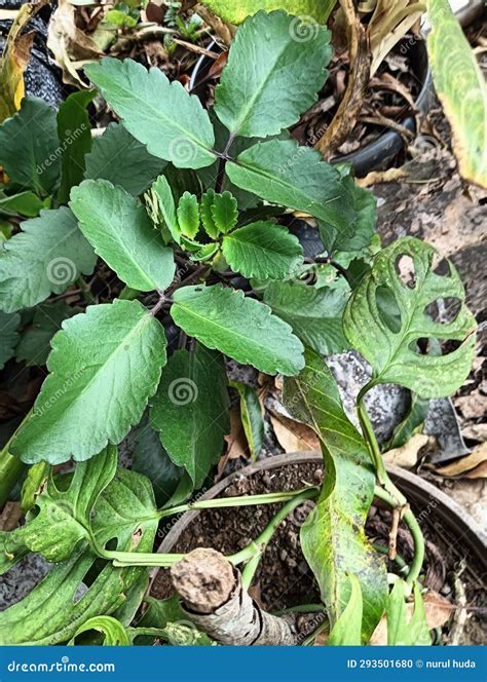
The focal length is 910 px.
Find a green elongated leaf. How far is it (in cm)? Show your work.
Pixel: (339, 499)
Opposite edges: (312, 351), (364, 641)
Apparent span = √((364 - 312)² + (641 - 351)²) = 295 px
Actual span ≈ 22.4 cm
Depth = focal length × actual span / apparent span = 910 × 22.4 / 295 = 69.1 cm
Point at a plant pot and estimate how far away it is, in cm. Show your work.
Pixel: (384, 140)
Opposite edges: (189, 86), (425, 113)
Apparent span = √((425 - 189)² + (113 - 86)²) = 238 px
Actual span ≈ 25.7 cm
Depth = focal length × actual span / apparent span = 910 × 25.7 / 238 = 98.3 cm
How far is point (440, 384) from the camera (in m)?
0.743
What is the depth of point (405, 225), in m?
1.006
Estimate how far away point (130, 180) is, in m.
0.764
